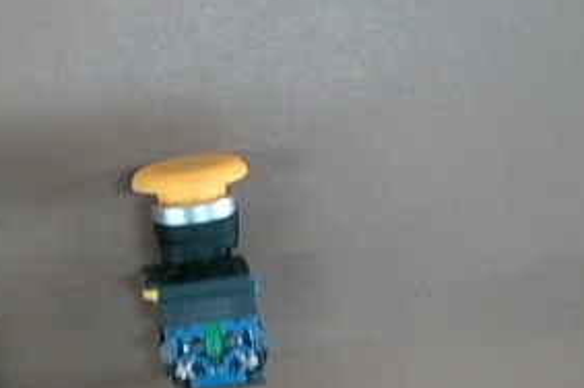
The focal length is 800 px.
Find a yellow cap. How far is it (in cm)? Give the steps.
Location: (190, 180)
Edge pixels: (132, 186), (245, 174)
Apparent span = √((245 − 132)² + (186 − 174)²) = 114 px
Real span ≈ 3.8 cm
Depth = focal length × real span / apparent span = 800 × 3.8 / 114 = 26.7 cm
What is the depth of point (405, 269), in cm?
30.3
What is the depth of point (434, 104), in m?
0.290
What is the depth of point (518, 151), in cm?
29.6
